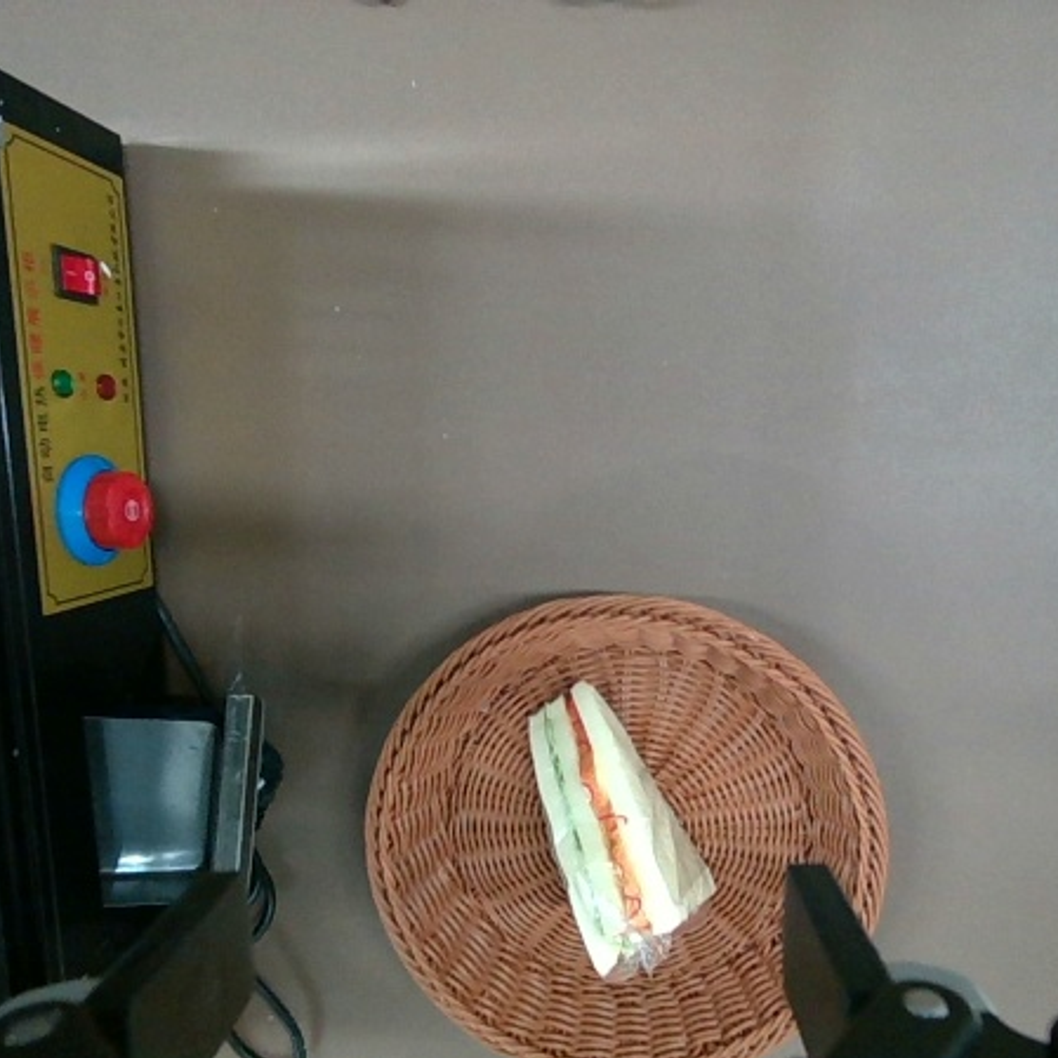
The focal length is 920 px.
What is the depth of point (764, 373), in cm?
52.2
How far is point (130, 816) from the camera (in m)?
0.506
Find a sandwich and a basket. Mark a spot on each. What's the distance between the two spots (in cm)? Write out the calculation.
Sandwich: pixel (618, 832), depth ≈ 46.4 cm
Basket: pixel (470, 804), depth ≈ 55.5 cm
Offset in the image plane ≈ 9.2 cm
Depth offset = 55.5 - 46.4 = 9.1 cm
Distance = √(offset in the image plane² + depth offset²) = √(9.2² + 9.1²) = 12.9 cm
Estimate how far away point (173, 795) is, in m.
0.506
